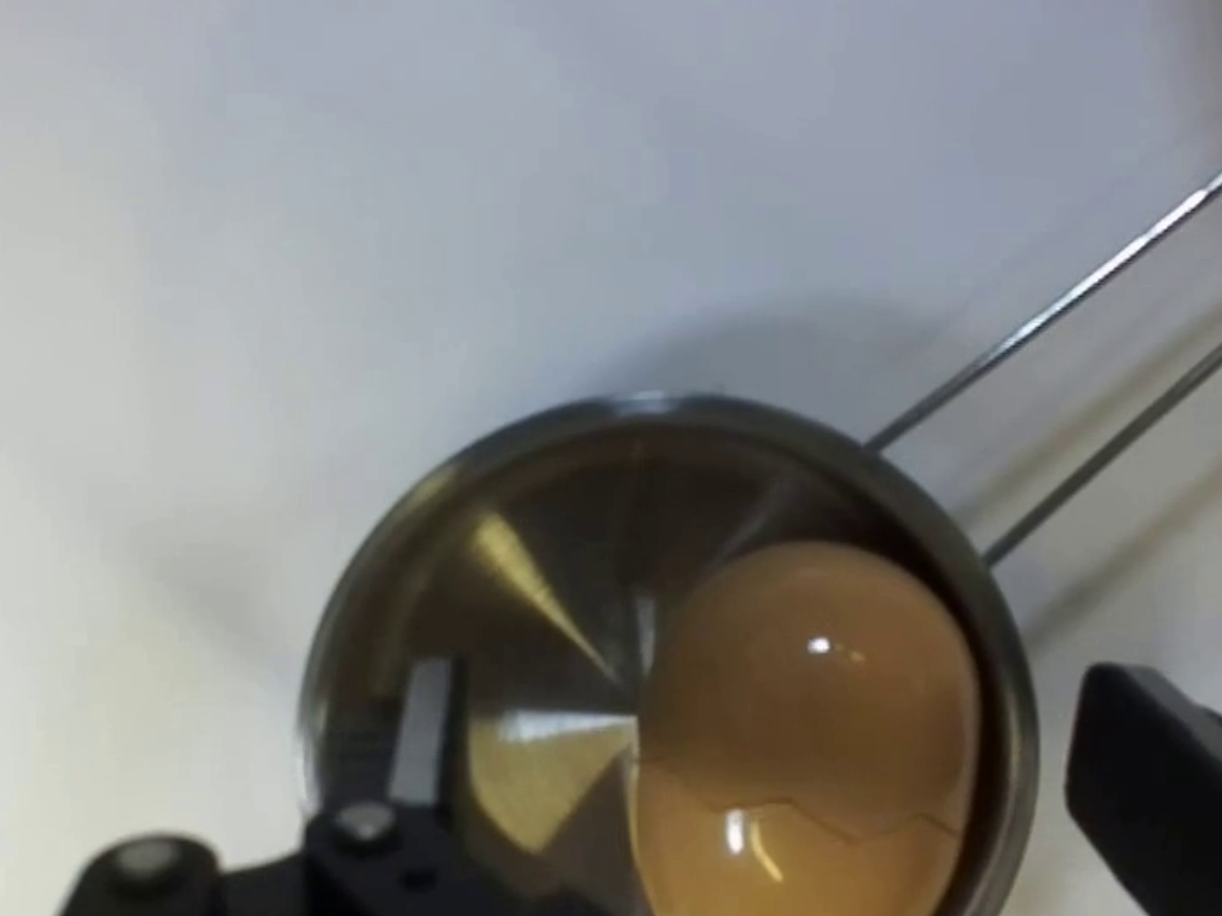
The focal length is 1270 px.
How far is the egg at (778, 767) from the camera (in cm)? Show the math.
Physical size: about 4.5 cm
Edges: (638, 755), (972, 785)
Size in the image = sqrt((972 - 638)^2 + (785 - 755)^2) = 335 px
Distance = focal length * physical size / size in the image = 1270 * 4.5 / 335 = 17.1 cm
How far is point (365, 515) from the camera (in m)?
0.20
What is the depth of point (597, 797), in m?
0.19
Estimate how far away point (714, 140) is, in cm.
19.0
